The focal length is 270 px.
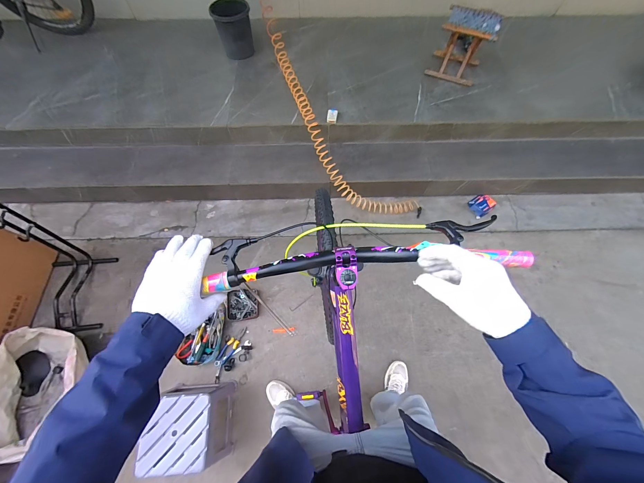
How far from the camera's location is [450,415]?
1212mm

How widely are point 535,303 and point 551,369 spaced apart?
1395 mm

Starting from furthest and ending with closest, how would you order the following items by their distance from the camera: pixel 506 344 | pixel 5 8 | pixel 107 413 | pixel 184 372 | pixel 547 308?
pixel 5 8
pixel 547 308
pixel 184 372
pixel 506 344
pixel 107 413

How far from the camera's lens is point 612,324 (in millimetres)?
1301

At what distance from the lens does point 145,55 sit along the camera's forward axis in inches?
67.34

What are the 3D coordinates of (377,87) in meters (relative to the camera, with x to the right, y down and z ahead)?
(0.333, -0.930, 1.631)

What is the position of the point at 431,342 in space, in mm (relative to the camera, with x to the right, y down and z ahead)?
(540, 496, 1334)

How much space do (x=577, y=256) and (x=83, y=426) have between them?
6.540 feet

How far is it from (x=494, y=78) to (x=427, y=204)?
2.858 ft

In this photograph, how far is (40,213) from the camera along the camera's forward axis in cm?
155.2

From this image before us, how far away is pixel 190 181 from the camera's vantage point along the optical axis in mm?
1580

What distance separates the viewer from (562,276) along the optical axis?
55.97 inches

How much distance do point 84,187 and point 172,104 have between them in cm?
68.0

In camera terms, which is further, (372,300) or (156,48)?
(156,48)

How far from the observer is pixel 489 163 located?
1.645m

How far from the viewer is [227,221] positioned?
161.2 centimetres

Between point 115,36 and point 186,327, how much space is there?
2.278 m

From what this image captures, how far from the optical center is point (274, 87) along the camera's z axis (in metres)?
1.609

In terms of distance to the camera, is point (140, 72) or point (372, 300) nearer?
point (372, 300)

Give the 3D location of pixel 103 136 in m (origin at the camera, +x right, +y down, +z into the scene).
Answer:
(-1.212, -0.584, 1.500)

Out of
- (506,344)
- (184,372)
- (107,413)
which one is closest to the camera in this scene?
(107,413)

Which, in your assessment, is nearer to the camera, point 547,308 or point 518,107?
point 547,308

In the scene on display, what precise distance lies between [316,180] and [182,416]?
1.259 metres
